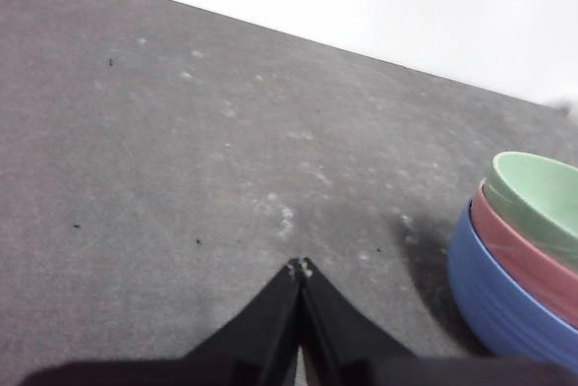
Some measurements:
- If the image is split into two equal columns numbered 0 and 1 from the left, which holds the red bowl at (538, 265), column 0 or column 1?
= column 1
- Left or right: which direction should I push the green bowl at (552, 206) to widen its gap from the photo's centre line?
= right
